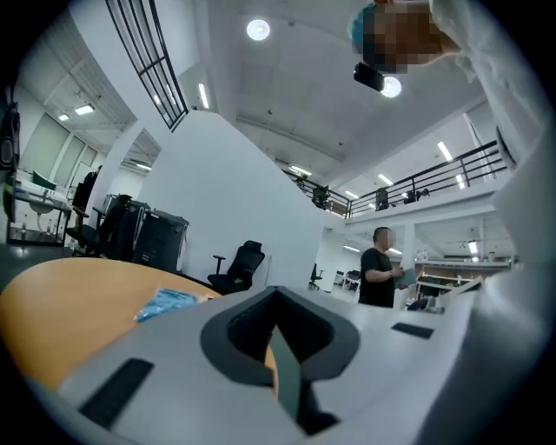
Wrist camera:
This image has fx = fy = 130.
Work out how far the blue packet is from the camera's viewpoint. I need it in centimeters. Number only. 35
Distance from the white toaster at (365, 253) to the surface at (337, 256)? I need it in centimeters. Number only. white toaster not visible
